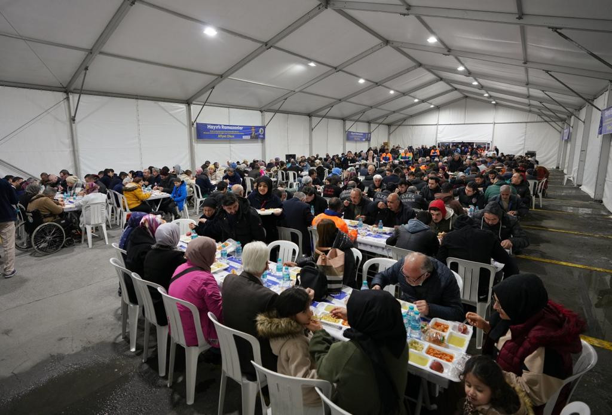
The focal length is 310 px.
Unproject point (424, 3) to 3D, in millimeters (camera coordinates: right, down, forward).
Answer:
(2457, -4249, 6527)

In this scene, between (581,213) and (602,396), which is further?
(581,213)

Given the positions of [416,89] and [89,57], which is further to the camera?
[416,89]

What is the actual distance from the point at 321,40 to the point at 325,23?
98 centimetres

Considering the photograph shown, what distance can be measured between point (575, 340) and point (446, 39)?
360 inches

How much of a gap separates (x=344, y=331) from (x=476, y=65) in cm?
1257

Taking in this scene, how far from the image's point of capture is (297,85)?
13789 mm

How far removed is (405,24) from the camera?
28.0ft

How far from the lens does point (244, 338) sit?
2166mm

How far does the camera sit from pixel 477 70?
12164 mm

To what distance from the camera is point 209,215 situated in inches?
193

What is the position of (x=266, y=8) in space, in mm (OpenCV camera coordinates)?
(-942, -4711, 7434)

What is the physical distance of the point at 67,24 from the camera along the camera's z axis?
6.68 m

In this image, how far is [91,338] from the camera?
11.9 feet

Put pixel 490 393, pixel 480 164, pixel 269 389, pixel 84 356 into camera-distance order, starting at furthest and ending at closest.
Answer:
pixel 480 164, pixel 84 356, pixel 269 389, pixel 490 393

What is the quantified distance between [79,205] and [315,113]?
1475cm

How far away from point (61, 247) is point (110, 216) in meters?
1.76

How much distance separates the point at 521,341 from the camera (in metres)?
1.89

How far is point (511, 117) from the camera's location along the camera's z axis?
944 inches

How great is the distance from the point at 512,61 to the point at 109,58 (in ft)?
36.2

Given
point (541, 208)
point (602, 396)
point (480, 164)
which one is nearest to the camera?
point (602, 396)

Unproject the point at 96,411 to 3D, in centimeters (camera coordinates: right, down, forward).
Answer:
(-178, 173, 266)

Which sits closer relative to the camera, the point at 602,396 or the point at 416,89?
the point at 602,396
